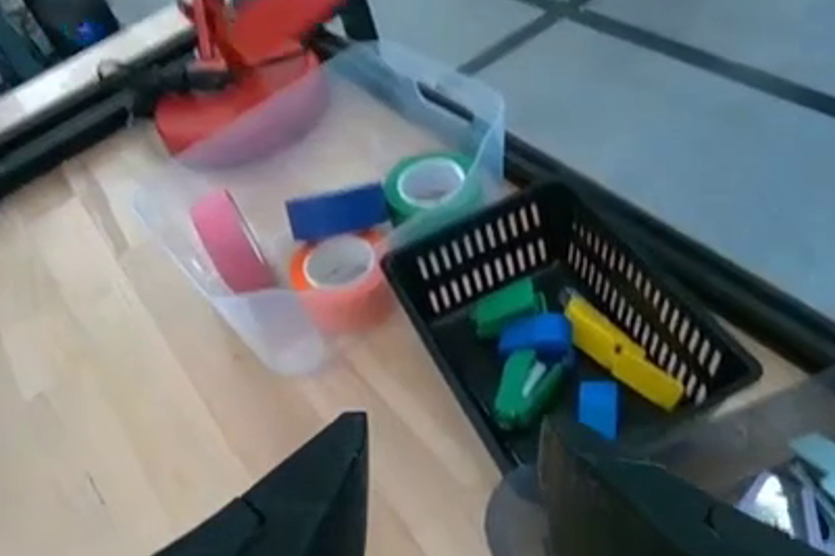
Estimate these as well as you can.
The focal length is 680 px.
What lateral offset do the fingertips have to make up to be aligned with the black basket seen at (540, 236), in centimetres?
It's 6.8 centimetres to the right.
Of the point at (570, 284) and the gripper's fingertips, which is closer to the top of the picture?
The point at (570, 284) is closer to the top edge than the gripper's fingertips.
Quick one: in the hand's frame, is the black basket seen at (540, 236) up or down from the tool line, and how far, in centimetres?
The gripper should go 3.0 centimetres down.
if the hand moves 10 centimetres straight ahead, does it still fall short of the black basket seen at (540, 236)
Yes.
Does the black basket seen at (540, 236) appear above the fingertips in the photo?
Yes.
